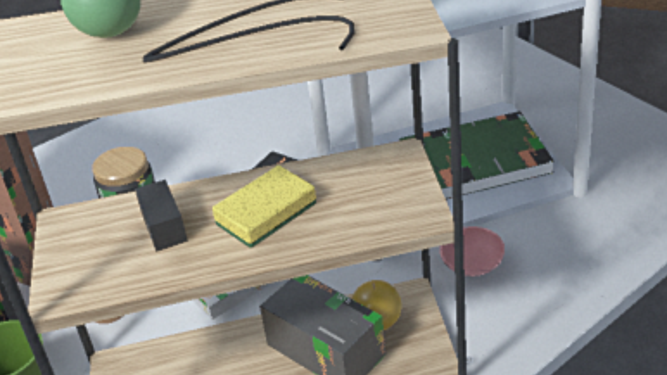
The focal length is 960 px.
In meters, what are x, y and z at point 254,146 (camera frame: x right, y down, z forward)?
(-0.121, -0.067, 1.565)

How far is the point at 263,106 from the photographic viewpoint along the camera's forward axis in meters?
1.647

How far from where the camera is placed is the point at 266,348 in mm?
1223

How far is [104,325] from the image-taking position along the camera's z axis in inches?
51.43

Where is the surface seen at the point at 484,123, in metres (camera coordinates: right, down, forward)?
(0.236, -0.100, 1.492)

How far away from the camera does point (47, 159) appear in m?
1.591

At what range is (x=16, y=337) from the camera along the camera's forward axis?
1.215 meters

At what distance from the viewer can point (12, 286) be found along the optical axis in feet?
3.076

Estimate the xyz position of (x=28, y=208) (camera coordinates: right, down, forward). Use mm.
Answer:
(-377, 23, 1291)

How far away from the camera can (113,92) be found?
84.4cm

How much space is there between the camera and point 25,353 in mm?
1226

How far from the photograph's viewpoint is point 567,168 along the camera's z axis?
4.732 ft
